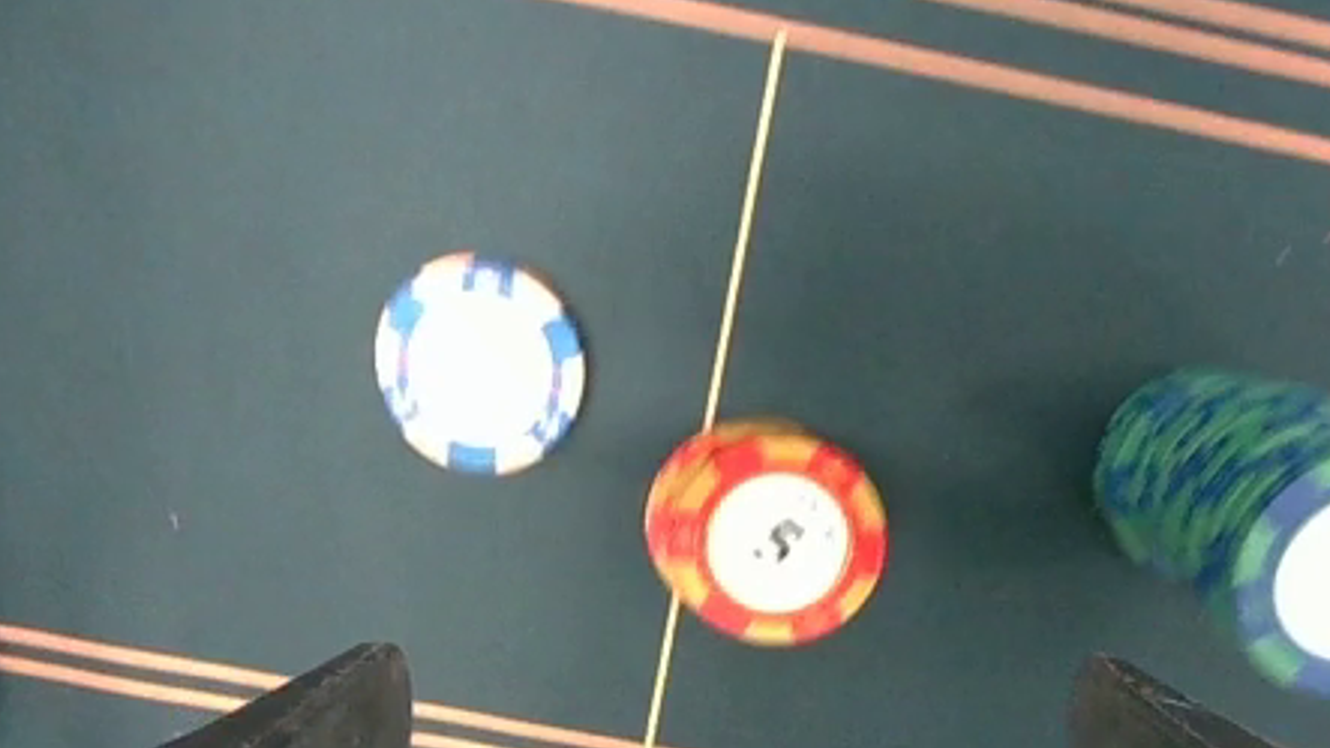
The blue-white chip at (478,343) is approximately 0.040 meters in width.
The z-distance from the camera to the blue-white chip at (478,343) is 0.227 meters.
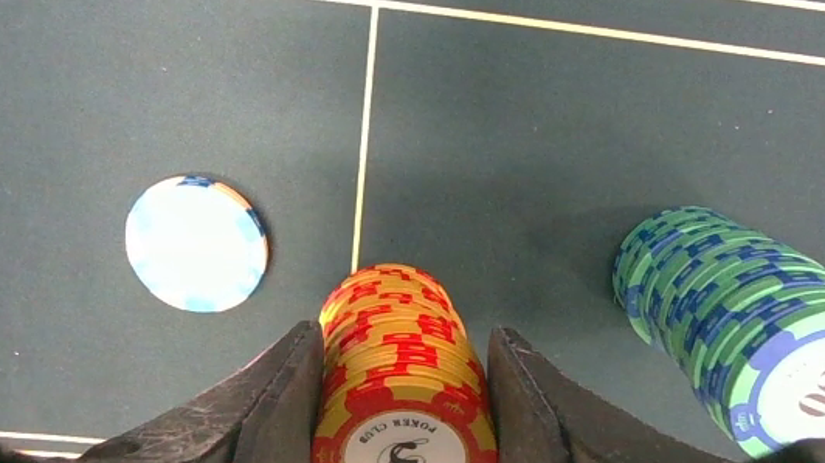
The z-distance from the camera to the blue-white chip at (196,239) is 0.173 meters.
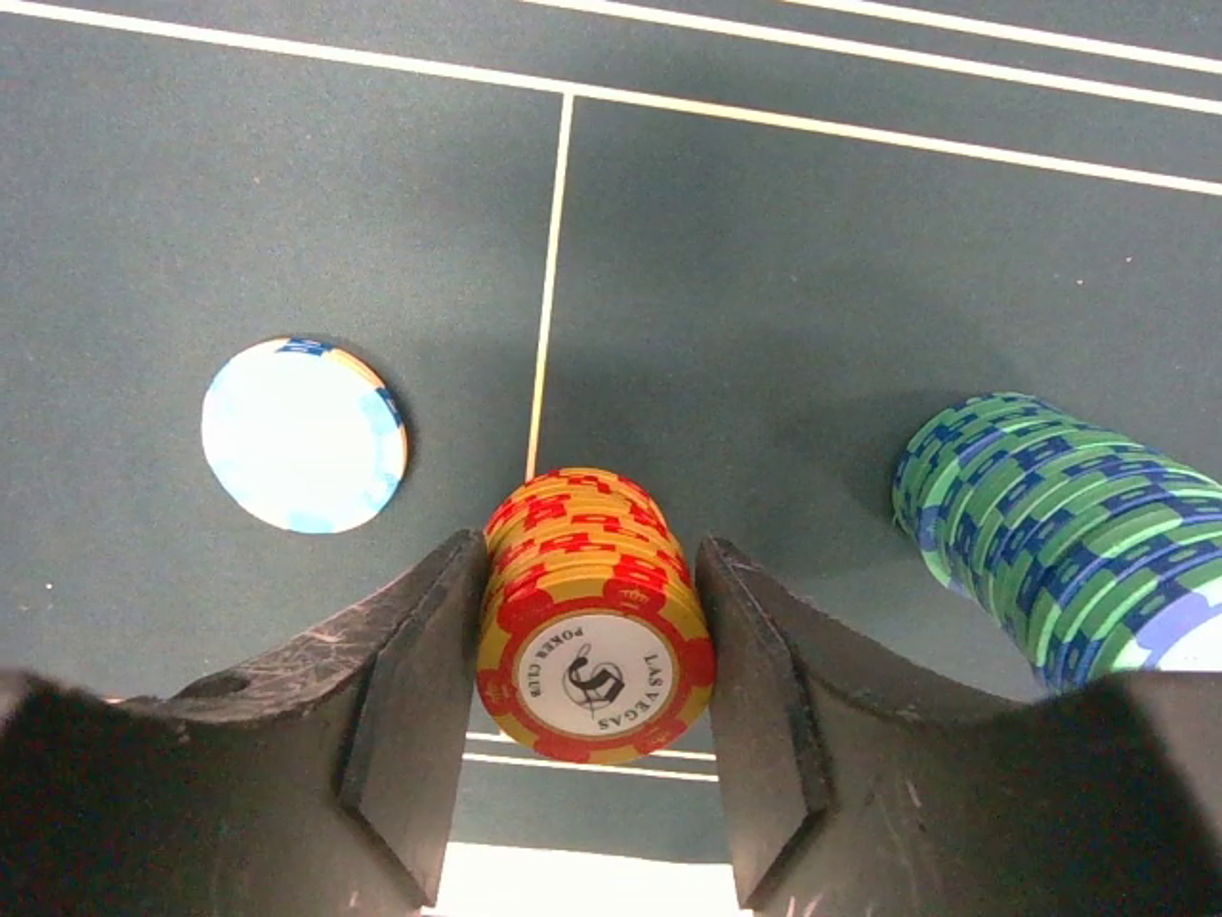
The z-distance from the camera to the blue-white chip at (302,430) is 0.148 meters.
